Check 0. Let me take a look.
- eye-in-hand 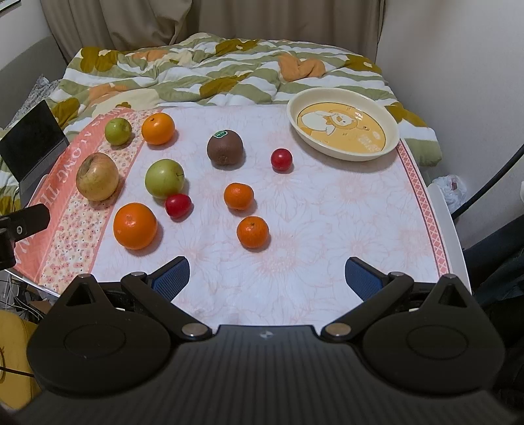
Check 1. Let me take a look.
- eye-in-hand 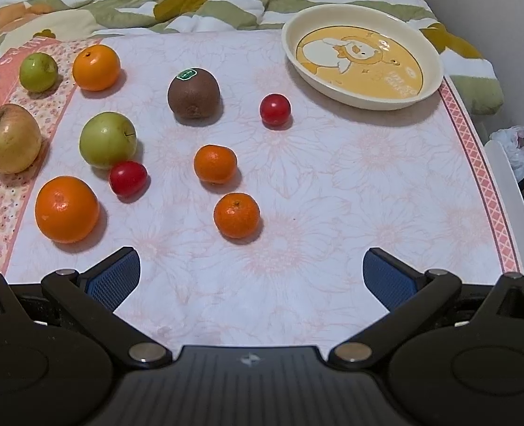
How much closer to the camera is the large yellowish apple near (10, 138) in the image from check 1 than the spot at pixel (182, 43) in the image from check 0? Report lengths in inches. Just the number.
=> 33.8
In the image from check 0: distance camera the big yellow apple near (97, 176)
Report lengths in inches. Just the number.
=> 11.0
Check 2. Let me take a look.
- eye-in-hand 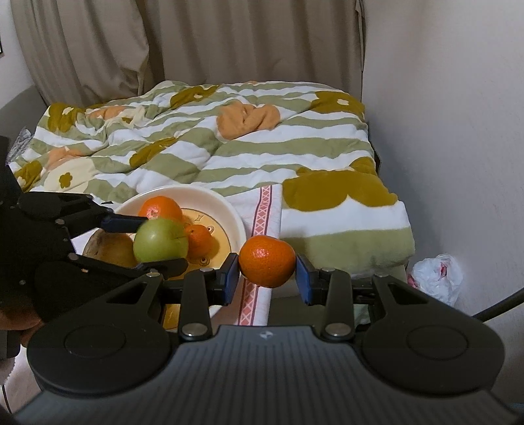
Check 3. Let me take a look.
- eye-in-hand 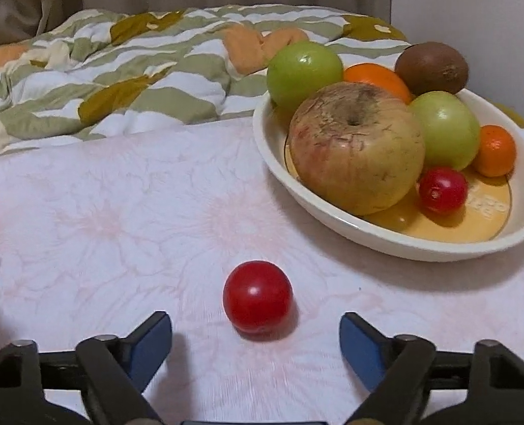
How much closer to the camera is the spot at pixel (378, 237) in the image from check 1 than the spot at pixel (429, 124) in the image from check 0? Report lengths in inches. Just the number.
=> 21.3
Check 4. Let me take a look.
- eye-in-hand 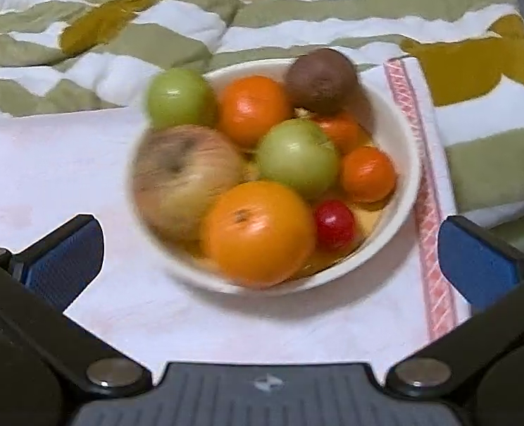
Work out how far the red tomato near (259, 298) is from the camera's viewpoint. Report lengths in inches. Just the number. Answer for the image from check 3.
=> 6.2
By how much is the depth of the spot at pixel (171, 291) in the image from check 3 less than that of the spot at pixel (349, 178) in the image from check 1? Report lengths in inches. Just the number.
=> 5.3
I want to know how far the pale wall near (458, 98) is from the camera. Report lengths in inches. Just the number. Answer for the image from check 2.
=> 15.5
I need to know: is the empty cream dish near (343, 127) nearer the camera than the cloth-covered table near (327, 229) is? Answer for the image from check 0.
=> Nope
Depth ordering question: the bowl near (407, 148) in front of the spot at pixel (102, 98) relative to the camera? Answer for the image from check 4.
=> Yep
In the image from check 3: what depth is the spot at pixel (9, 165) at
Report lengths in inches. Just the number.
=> 10.3
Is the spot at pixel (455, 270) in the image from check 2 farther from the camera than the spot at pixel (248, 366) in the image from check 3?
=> Yep
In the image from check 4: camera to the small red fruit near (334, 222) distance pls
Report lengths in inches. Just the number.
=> 12.6
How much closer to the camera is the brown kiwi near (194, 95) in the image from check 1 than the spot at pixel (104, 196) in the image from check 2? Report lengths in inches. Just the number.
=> 12.1
